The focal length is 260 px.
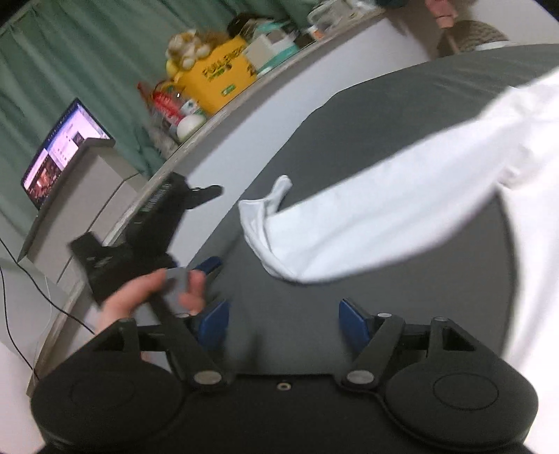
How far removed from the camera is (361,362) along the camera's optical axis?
0.211ft

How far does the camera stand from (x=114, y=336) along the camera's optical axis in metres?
0.071

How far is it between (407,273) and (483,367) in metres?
0.118

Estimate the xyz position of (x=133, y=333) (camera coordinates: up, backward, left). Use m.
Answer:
(-0.030, -0.072, 0.049)

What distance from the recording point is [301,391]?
0.053m

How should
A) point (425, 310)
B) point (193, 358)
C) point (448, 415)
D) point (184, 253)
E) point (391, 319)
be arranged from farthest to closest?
point (184, 253) → point (425, 310) → point (391, 319) → point (193, 358) → point (448, 415)

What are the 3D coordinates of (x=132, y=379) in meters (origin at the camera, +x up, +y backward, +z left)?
(-0.034, -0.050, 0.038)

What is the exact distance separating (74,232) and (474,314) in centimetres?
54.8

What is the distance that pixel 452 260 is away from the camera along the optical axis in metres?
0.145

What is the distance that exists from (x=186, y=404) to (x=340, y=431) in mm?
33

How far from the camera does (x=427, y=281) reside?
0.149 metres

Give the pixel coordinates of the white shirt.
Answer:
(367, 224)

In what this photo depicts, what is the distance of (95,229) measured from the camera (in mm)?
382

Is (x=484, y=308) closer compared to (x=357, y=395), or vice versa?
(x=357, y=395)

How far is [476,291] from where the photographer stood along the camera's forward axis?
0.121 meters

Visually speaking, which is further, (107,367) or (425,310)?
(425,310)

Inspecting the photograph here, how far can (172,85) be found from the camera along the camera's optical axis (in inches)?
29.23

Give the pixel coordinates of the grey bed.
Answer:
[384, 105]

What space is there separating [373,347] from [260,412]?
1.60 inches
